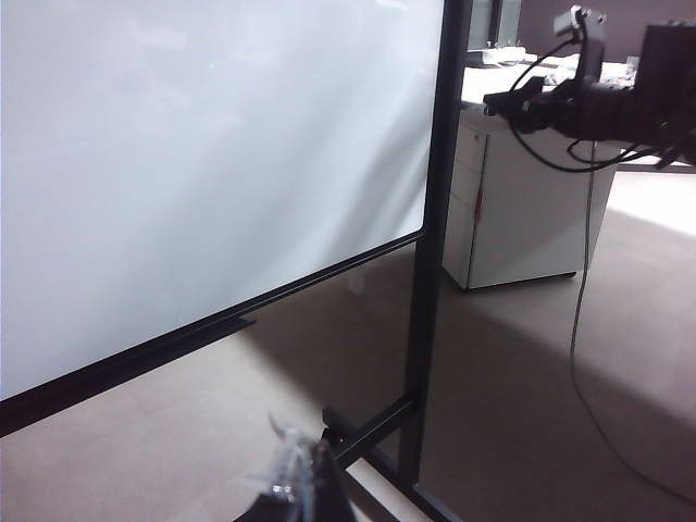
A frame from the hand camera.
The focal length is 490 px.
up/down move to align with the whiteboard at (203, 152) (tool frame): down by 5.0 cm
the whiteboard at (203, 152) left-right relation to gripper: left
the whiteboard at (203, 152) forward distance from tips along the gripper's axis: 37.2 cm
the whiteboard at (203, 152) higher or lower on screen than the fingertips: higher
